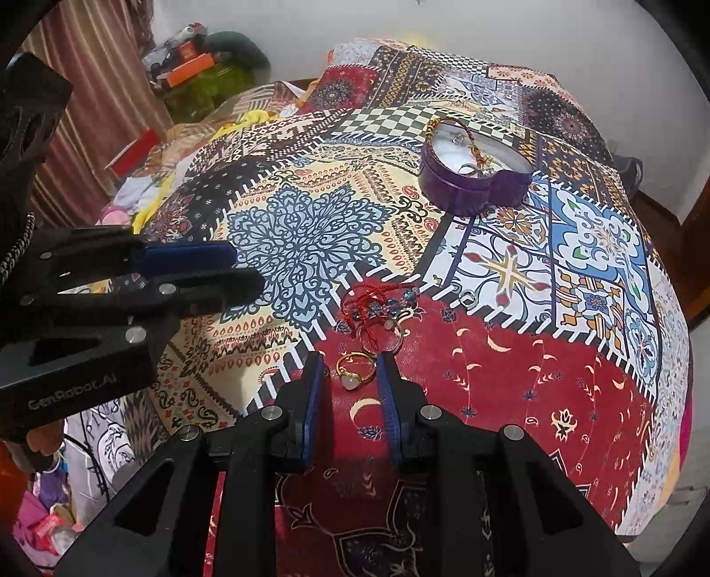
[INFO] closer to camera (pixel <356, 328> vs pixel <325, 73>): Pixel <356, 328>.
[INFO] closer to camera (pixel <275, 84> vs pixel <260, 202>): Pixel <260, 202>.
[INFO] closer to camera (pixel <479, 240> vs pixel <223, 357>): Pixel <223, 357>.
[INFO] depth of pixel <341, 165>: 23.8cm.
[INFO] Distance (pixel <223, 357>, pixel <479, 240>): 17.2cm.
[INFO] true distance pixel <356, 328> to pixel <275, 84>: 115.2cm.
